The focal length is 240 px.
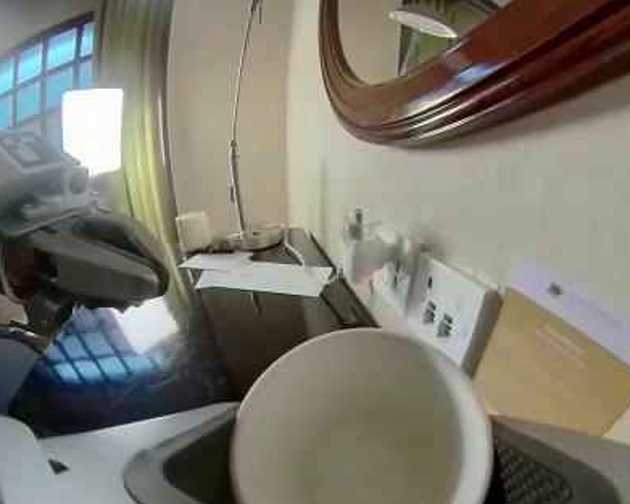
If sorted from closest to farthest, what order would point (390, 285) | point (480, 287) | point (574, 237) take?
point (574, 237) < point (480, 287) < point (390, 285)

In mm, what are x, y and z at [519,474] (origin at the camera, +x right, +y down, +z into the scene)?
(66, 73, 42)

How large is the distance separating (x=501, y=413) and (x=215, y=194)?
54.32 inches

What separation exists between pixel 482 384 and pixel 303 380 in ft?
0.50

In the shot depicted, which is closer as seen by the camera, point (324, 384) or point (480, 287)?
point (324, 384)

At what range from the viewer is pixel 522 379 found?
109 mm

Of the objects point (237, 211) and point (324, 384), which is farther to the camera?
point (237, 211)

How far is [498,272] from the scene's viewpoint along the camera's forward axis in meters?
0.14

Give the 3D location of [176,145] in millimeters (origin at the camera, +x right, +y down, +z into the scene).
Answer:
(-693, -532, 1138)

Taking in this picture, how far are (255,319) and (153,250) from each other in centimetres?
21.3

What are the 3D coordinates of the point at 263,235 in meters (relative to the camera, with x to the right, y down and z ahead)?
(-0.138, -0.044, 0.659)

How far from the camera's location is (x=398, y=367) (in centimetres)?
8.7

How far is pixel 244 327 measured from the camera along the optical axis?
1.122 ft

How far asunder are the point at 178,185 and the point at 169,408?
122.8 centimetres

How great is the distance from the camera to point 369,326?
33.2 cm

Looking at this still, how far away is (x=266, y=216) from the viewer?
1.36m

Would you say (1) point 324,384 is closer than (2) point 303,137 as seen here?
Yes

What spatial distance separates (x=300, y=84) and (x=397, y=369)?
1.04 meters

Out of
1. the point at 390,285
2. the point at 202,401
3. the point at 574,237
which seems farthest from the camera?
the point at 390,285

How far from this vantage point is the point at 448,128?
153 millimetres

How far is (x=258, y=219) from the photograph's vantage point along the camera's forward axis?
53.54 inches

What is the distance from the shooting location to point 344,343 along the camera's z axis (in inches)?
3.74

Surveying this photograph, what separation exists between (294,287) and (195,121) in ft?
3.71
